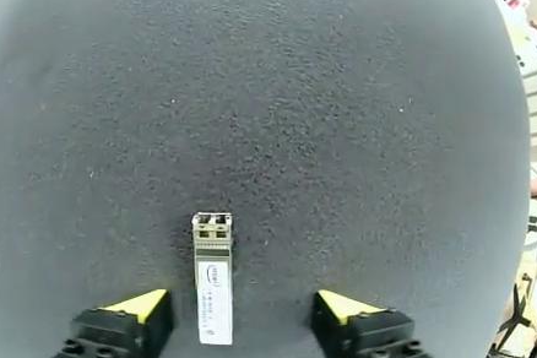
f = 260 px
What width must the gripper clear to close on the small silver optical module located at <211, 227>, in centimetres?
It's about 1.3 cm across.
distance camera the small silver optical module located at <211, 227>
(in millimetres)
Its depth is about 89 mm.
